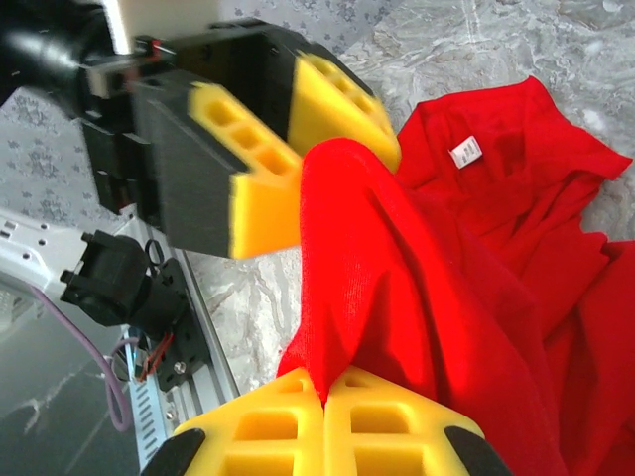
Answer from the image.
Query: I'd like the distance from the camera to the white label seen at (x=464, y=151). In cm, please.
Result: 42.0 cm
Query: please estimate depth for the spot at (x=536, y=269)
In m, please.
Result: 0.270 m
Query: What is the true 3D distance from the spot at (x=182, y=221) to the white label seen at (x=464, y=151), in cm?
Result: 36.4 cm
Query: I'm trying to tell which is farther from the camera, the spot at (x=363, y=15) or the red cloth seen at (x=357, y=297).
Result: The spot at (x=363, y=15)
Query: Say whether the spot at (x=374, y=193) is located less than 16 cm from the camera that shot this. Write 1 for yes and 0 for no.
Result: 1
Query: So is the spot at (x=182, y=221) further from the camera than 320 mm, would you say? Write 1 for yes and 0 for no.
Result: 0
